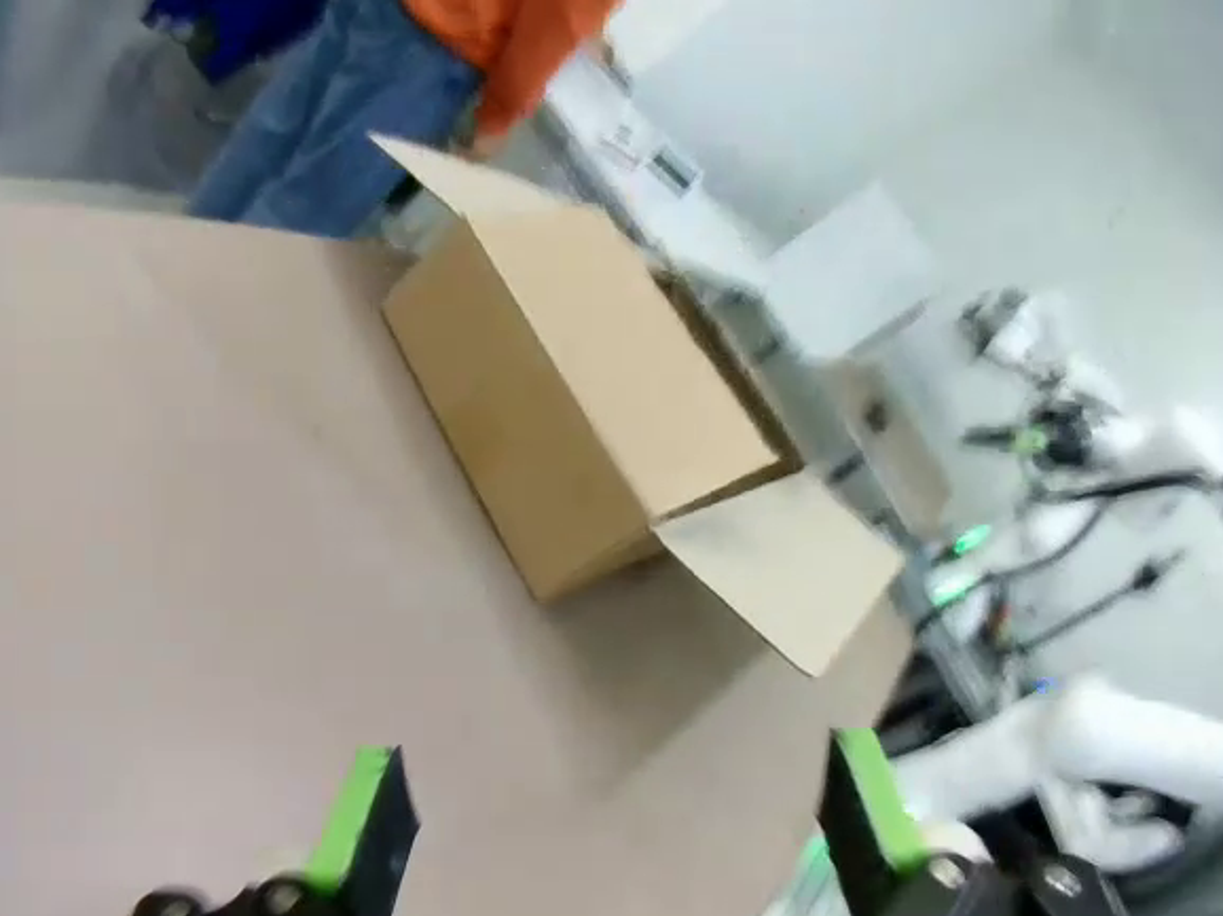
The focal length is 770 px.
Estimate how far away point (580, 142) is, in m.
1.181
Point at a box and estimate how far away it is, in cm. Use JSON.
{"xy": [608, 449], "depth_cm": 45.0}
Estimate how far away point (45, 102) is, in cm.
141.3
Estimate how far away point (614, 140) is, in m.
1.315
